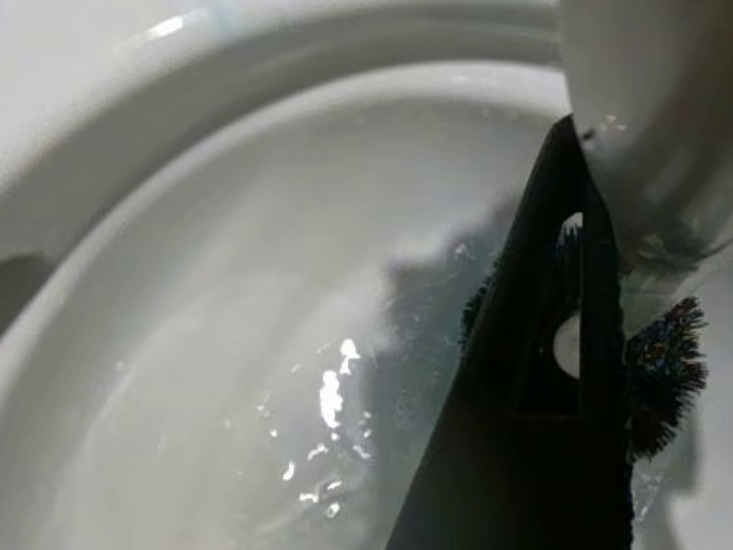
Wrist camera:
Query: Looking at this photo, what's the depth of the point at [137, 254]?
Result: 31.5 cm
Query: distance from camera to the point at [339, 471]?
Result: 39.4 cm
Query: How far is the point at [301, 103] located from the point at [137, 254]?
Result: 7.0 cm
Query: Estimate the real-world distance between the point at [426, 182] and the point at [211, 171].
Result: 7.5 cm
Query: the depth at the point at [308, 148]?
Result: 31.0 cm
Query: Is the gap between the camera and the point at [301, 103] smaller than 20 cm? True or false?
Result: false
